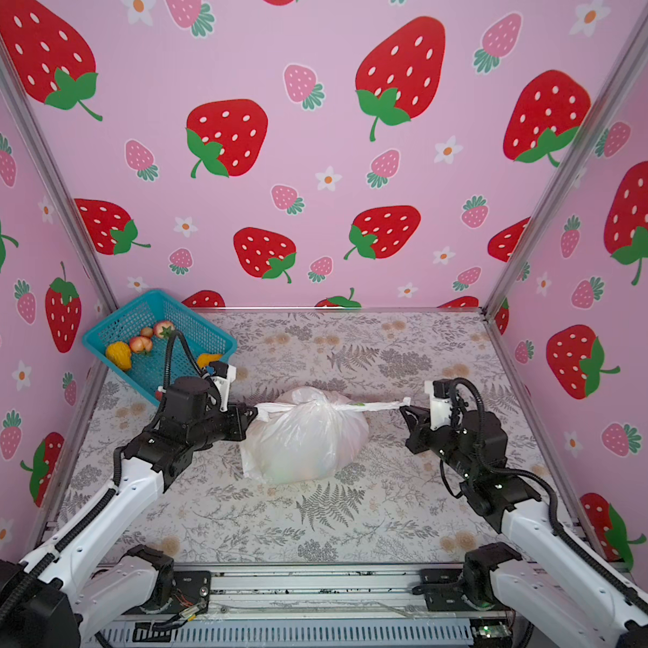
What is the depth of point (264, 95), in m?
0.823
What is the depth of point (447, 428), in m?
0.724
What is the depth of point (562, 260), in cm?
96.2
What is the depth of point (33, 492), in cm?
87.8
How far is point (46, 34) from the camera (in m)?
0.738
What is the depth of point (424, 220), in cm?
105.0
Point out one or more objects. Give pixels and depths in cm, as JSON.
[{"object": "red fake apple", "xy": [144, 345], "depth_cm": 109.7}, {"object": "yellow fake lemon", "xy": [120, 352], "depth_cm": 106.7}]
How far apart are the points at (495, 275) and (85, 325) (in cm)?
119.3
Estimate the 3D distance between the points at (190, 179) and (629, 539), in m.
1.208
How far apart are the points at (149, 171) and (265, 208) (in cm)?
29.1
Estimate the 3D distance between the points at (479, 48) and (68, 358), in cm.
114.7
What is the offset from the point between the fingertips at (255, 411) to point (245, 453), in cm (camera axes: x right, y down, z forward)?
-2.3, 9.7, 4.0
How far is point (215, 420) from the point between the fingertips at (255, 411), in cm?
13.1
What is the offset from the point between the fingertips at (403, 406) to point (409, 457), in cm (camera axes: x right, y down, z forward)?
4.7, 13.5, 10.3
